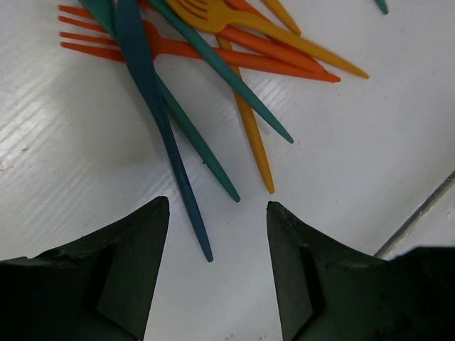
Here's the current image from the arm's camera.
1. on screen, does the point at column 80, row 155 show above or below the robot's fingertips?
The point at column 80, row 155 appears above the robot's fingertips in the image.
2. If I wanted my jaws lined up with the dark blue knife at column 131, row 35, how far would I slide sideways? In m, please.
Approximately 0.042m to the left.
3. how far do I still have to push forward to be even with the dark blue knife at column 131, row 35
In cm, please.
Something like 5.8cm.
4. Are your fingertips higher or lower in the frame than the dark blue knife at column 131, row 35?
The fingertips are lower in the frame.
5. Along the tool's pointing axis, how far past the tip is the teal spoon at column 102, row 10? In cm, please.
About 6.0cm.
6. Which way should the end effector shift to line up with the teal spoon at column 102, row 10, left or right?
The teal spoon at column 102, row 10? left.
